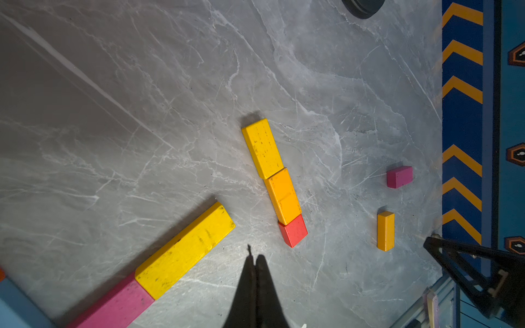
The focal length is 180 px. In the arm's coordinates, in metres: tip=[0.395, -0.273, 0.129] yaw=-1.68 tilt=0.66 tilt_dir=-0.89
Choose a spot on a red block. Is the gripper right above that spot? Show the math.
Red block: at (294, 229)
Spot straight below the gripper: (209, 214)
Error right in the image ≈ 0.105 m
Error up in the image ≈ -0.033 m
Image right, in the arm's axes = (cos(yaw), sin(yaw)) = (cos(-1.68), sin(-1.68)) = (-0.109, -0.994)
Image up, in the arm's axes = (-sin(yaw), cos(yaw)) = (0.994, -0.109)
Move = error right · image right + error up · image up = 0.105 · (-0.109, -0.994) + (-0.033) · (0.994, -0.109) = (-0.044, -0.101) m
Target = tip + move = (0.395, -0.273) + (-0.044, -0.101) = (0.351, -0.374) m
Distance to move = √((-0.044)² + (-0.101)²) = 0.110 m
Lined up (within 0.02 m)? 0.110 ≥ 0.02, so no
